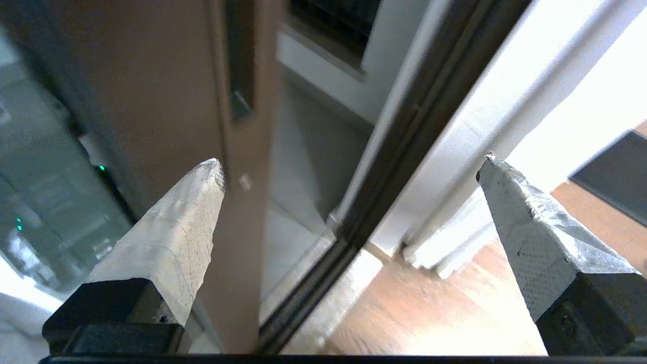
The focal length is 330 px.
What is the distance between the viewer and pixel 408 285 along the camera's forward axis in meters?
1.16

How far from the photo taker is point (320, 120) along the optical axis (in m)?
1.51

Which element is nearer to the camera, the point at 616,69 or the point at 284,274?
the point at 616,69

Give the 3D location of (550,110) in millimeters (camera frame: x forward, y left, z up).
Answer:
(552, -385, 129)

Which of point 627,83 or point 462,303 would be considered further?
point 462,303

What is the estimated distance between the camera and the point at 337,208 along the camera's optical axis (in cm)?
120.8

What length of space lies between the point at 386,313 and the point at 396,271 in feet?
0.50

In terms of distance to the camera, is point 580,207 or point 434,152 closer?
point 434,152

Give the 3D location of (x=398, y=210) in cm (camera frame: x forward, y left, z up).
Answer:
(97.6, -22.2, -7.0)

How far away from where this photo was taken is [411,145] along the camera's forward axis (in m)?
0.77

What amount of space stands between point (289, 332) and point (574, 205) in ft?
3.78

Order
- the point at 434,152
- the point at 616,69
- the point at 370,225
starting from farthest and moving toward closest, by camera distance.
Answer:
the point at 370,225, the point at 434,152, the point at 616,69

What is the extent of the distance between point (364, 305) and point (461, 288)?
0.38m

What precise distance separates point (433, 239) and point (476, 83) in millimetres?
540

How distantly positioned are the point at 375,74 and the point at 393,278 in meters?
0.80

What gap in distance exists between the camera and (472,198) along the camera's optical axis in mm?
802

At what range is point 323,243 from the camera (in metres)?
1.23

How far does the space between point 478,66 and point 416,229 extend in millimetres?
599

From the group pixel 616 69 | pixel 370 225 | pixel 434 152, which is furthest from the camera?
pixel 370 225

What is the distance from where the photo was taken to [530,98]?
0.57m

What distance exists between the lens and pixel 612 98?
1.691ft

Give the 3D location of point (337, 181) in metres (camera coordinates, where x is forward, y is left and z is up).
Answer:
(1.373, -0.057, 0.022)

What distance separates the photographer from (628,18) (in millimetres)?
435
